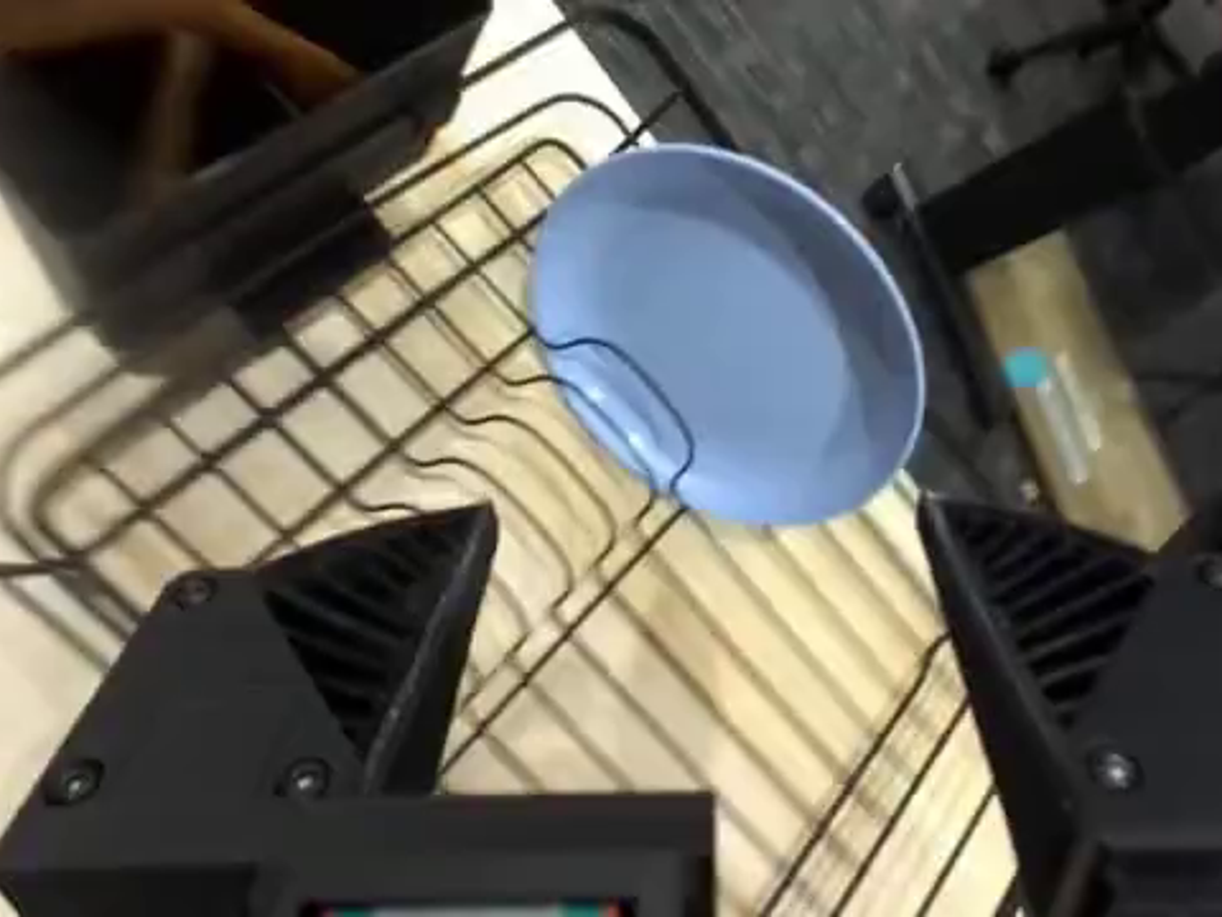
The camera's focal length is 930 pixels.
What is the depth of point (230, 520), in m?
0.36
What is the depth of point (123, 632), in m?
0.34
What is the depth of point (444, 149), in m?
0.43
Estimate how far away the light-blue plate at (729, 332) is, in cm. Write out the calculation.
Physical span ≈ 17.7 cm
Opposite edges: (573, 180), (881, 488)
Span in pixels = √((881 − 573)² + (488 − 180)²) = 436 px
Depth = focal length × physical span / span in pixels = 930 × 17.7 / 436 = 37.8 cm
